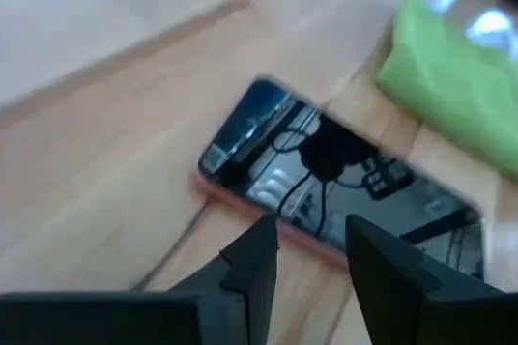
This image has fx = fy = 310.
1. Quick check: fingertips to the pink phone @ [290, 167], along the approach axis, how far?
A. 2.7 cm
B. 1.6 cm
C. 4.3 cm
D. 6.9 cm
C
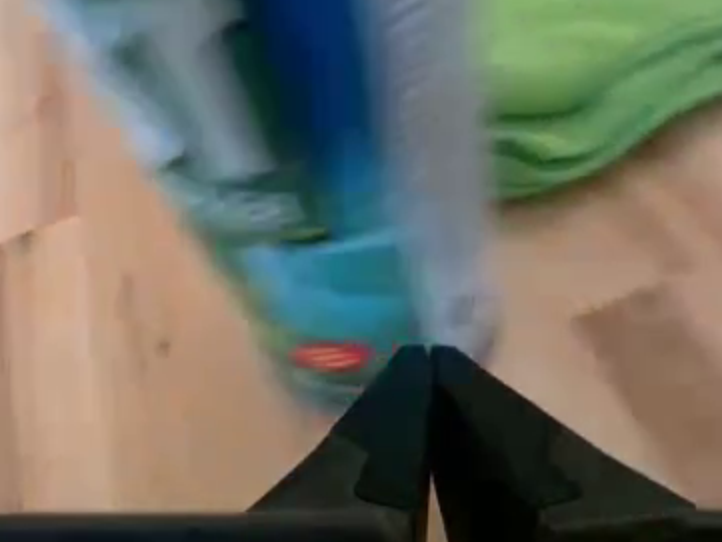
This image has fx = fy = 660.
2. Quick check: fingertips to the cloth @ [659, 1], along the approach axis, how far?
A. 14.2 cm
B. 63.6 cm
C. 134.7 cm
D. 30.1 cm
A
